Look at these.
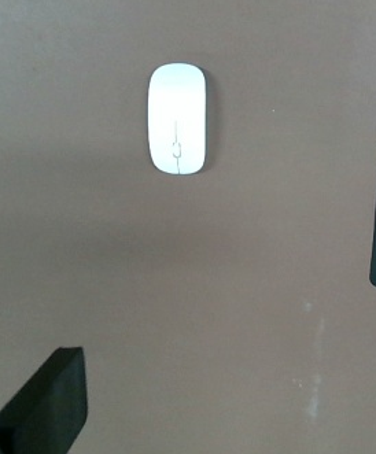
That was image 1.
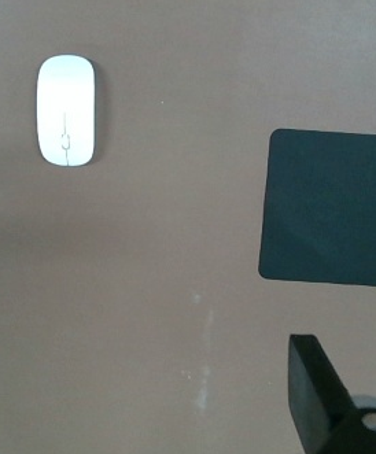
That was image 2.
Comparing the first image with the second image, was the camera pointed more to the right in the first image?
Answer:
no
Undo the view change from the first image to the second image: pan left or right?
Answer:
left
